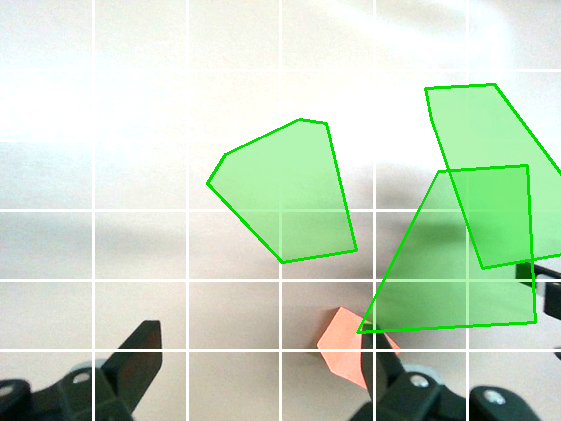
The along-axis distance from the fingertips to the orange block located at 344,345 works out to 0.21 m.
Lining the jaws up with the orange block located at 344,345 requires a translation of 0.08 m to the right and 0.11 m down.
